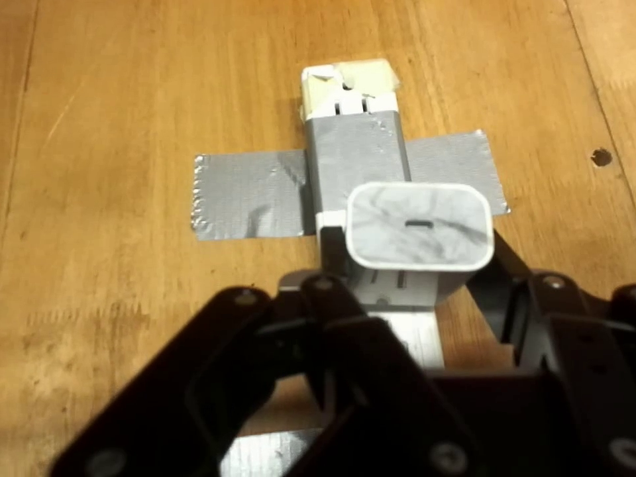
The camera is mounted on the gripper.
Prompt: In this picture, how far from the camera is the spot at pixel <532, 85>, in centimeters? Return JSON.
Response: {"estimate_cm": 26.2}

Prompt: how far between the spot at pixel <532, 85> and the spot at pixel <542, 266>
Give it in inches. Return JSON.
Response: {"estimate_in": 4.1}

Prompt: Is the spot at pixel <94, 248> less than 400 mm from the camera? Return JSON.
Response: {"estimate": true}

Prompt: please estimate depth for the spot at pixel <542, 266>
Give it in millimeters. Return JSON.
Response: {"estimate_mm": 227}

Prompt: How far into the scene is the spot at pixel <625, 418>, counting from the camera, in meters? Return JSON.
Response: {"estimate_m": 0.071}

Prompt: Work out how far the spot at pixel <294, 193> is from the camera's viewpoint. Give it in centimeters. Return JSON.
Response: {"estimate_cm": 24.8}

